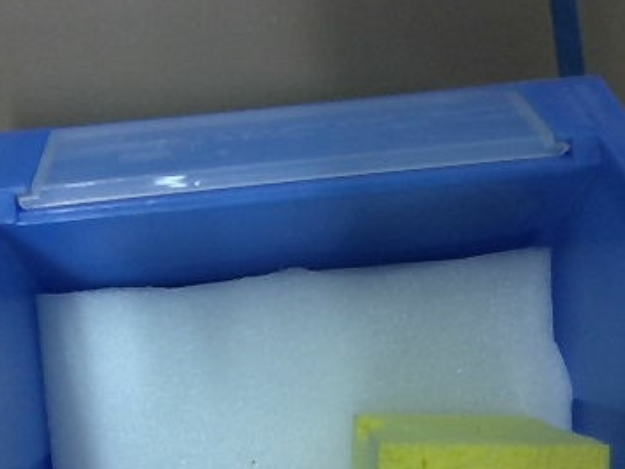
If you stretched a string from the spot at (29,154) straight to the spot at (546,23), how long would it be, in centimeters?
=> 19.2
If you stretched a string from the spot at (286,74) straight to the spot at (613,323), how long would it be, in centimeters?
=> 14.3
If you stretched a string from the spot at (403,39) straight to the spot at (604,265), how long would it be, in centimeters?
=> 11.6
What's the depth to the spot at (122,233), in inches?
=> 9.4
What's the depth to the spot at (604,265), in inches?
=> 9.5
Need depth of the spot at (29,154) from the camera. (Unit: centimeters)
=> 23.9
